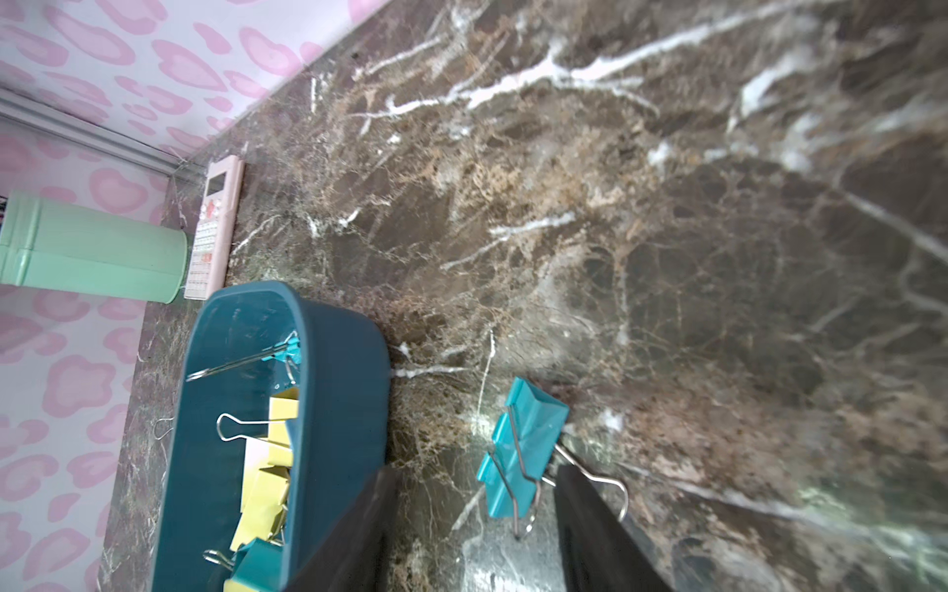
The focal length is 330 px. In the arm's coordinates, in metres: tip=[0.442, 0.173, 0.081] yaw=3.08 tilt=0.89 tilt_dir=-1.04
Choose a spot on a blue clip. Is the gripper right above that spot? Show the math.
Blue clip: pixel (538, 412)
Going straight down, the gripper lands at: (548, 454)
Offset right in the picture ≈ 0.000 m
Offset up in the picture ≈ 0.017 m
Picture right, in the arm's axes = (cos(yaw), sin(yaw)) = (cos(3.08), sin(3.08)) = (-0.998, 0.062)
Picture up, in the arm's axes = (-sin(yaw), cos(yaw)) = (-0.062, -0.998)
Move = offset right × picture right + offset up × picture up = 0.000 × (-0.998, 0.062) + 0.017 × (-0.062, -0.998) = (-0.001, -0.017) m
New position = tip + move = (0.442, 0.173) + (-0.001, -0.017) = (0.441, 0.156) m
Length of the move = √((-0.001)² + (-0.017)²) = 0.017 m
Lined up (within 0.02 m)? 0.017 < 0.02, so yes
